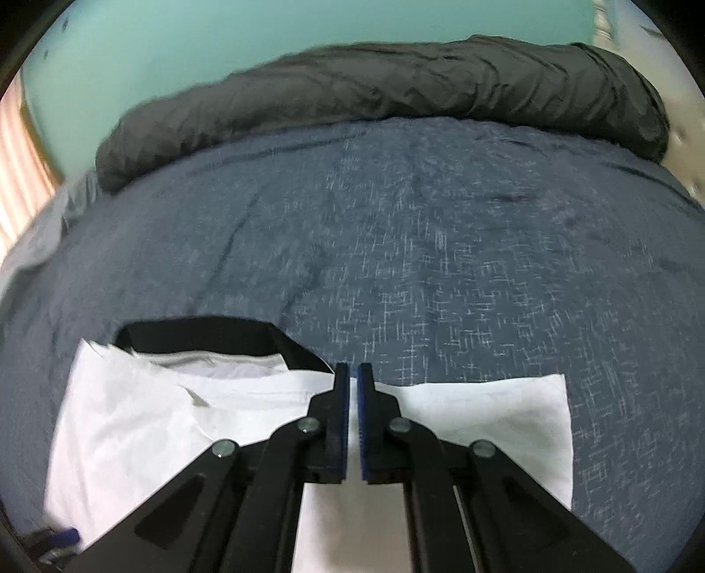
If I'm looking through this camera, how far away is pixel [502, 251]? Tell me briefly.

Approximately 212 mm.

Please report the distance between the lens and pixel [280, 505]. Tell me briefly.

It's 49 mm away.

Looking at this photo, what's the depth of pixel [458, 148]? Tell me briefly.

Roughly 355 mm from the viewpoint.

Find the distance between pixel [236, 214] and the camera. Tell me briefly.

About 320 mm from the camera.

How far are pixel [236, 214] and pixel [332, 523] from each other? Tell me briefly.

Approximately 344 mm.

